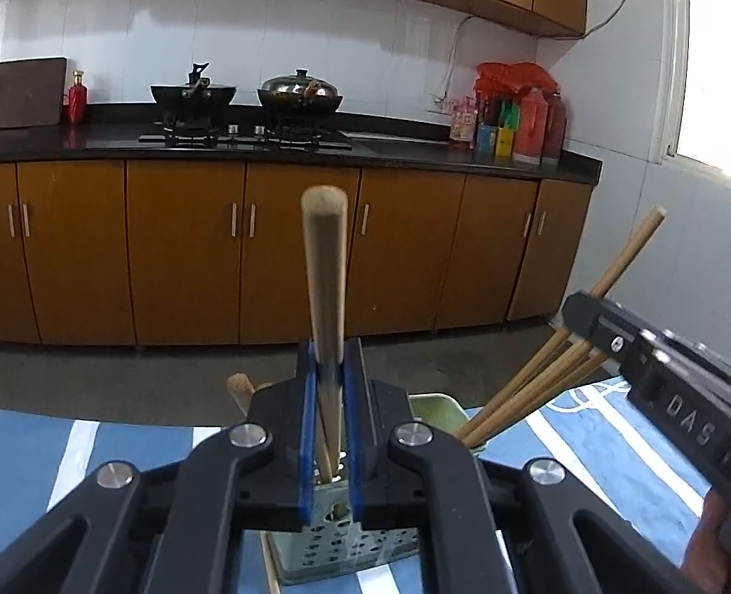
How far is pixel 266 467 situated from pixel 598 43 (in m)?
2.237

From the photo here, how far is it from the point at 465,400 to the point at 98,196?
1.399 metres

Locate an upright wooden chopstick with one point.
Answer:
(323, 295)

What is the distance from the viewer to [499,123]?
1.916 meters

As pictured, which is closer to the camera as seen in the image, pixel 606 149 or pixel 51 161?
pixel 51 161

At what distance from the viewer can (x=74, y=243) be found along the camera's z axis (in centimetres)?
113.0

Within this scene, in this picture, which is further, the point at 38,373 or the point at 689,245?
the point at 689,245

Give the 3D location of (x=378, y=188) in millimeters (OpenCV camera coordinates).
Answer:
(46, -363, 1414)

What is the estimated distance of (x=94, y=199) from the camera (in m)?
1.096

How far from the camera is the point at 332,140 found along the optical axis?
5.004 ft

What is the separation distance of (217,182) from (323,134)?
0.572m

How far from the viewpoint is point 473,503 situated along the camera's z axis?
0.062 m

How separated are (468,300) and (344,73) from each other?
1.123 m

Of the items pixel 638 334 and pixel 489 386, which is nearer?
pixel 638 334

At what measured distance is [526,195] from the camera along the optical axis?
164.2 centimetres

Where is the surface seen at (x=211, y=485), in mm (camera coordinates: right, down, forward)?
(-25, 32, 64)

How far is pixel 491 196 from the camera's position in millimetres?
1586

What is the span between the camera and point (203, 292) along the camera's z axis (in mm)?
1372
